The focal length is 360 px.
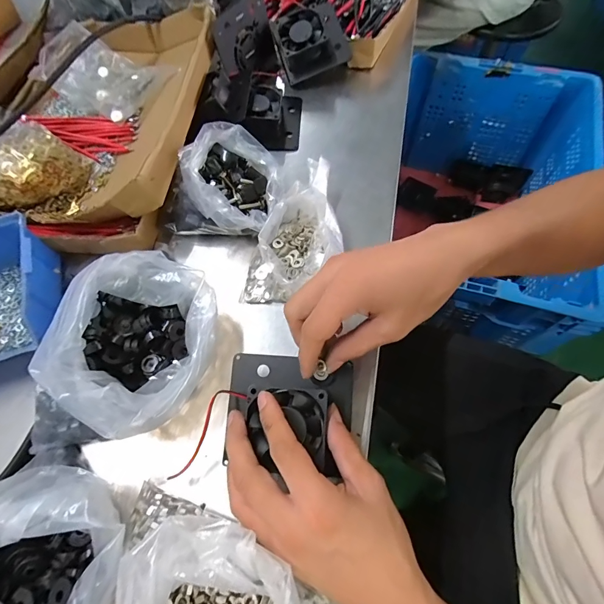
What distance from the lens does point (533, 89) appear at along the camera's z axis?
0.780 m

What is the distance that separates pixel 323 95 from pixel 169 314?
36.9 centimetres

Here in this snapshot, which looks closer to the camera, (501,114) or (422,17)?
(501,114)

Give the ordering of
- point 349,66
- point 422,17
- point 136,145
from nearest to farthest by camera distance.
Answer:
point 136,145, point 349,66, point 422,17

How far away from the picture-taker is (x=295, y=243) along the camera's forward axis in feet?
1.238

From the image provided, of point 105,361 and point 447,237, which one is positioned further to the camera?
point 105,361

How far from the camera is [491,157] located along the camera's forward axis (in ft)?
3.183

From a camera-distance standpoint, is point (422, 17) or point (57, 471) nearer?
point (57, 471)

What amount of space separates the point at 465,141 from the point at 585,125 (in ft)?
0.907

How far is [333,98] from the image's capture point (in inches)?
19.32

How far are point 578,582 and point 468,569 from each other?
12.4 cm

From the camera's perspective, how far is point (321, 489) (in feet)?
0.723

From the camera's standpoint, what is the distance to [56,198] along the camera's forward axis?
0.406m

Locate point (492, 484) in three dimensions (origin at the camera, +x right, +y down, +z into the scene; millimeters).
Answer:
(231, 221, 437)

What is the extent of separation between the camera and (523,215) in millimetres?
280

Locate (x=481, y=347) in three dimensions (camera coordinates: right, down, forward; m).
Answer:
(0.271, 0.069, 0.544)

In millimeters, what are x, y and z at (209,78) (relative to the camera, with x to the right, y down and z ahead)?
(-112, -270, 435)

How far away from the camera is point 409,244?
25.4 centimetres

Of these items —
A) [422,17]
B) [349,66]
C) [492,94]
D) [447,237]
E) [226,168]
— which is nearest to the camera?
[447,237]

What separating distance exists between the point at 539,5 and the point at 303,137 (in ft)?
3.819

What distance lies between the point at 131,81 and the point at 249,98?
174mm

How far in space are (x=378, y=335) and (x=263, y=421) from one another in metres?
0.099

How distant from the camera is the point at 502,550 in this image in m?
0.412
